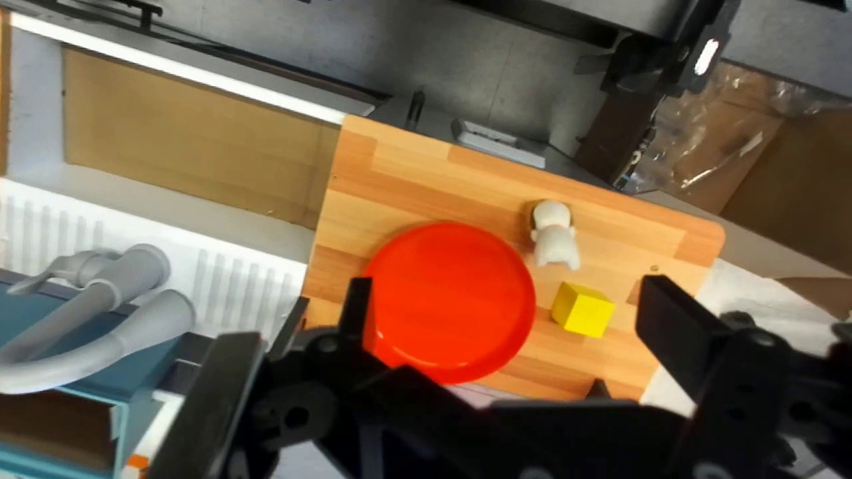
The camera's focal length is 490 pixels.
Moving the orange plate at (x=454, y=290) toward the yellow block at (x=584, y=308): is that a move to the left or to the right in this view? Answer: Right.
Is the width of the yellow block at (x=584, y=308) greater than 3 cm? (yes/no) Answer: Yes.
